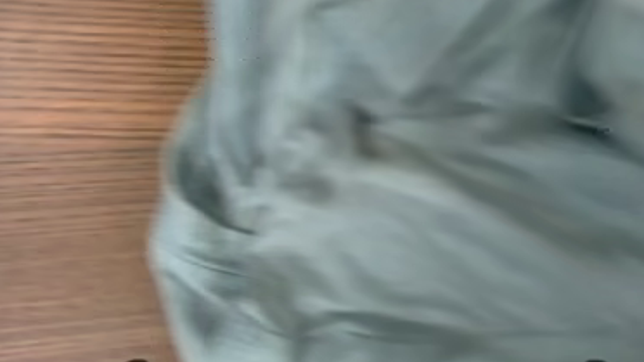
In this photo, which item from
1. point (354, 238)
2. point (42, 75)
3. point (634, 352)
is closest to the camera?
point (42, 75)

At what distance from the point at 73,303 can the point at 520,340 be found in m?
0.168

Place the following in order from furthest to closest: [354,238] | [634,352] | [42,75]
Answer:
[634,352], [354,238], [42,75]

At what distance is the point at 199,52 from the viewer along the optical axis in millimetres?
189

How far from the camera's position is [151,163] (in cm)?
19.3

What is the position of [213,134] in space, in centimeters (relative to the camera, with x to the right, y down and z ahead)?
(-3.6, -1.6, 19.3)

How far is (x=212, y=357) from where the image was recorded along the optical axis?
0.677 ft

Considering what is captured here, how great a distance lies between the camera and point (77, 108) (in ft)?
0.614

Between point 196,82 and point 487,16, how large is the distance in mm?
104

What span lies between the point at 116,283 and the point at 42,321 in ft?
0.090

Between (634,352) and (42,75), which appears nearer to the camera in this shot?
(42,75)

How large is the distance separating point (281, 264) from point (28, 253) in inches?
3.27

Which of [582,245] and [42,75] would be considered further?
[582,245]

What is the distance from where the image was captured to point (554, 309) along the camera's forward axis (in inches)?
8.69

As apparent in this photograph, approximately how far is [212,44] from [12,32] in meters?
0.059

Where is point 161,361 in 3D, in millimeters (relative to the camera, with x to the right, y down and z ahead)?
(-57, 65, 205)

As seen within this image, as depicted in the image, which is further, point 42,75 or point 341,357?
point 341,357

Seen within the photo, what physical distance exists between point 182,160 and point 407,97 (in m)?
0.080

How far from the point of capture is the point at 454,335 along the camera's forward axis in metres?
0.217

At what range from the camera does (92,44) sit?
0.606ft

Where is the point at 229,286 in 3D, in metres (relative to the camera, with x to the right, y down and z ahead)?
(-0.032, 0.038, 0.203)

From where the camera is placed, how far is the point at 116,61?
0.186 metres

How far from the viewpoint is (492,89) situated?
202 mm
